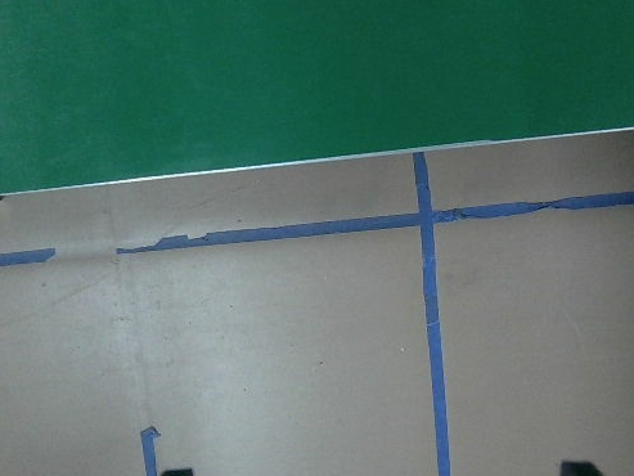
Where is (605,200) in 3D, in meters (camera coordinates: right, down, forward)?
(0.223, -0.029, 0.456)

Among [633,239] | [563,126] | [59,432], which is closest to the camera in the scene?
[563,126]

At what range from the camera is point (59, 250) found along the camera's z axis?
0.494 meters

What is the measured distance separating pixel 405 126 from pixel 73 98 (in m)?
0.221

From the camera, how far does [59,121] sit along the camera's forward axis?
406 mm

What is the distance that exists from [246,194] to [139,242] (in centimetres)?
9.6

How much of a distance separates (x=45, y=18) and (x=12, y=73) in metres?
0.043

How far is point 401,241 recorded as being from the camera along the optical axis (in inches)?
18.56

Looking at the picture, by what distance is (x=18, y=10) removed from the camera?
402mm

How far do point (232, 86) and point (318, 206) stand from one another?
0.122m

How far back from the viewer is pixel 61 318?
50.0 centimetres

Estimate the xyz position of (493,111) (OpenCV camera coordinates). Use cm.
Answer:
(11.3, -8.1, 38.3)

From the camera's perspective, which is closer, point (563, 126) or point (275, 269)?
point (563, 126)

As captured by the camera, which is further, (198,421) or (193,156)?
(198,421)

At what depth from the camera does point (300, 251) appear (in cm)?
47.8

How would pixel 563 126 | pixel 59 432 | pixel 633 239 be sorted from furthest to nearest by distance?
pixel 59 432
pixel 633 239
pixel 563 126

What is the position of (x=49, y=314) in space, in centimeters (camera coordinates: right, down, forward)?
(-22.3, 6.4, 50.0)

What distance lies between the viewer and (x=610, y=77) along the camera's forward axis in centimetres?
37.7

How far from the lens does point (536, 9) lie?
37.9 cm

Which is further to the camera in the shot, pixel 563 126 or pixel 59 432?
pixel 59 432

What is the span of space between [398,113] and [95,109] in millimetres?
200

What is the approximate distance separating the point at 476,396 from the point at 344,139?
24.1cm

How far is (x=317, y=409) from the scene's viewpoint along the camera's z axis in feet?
1.611
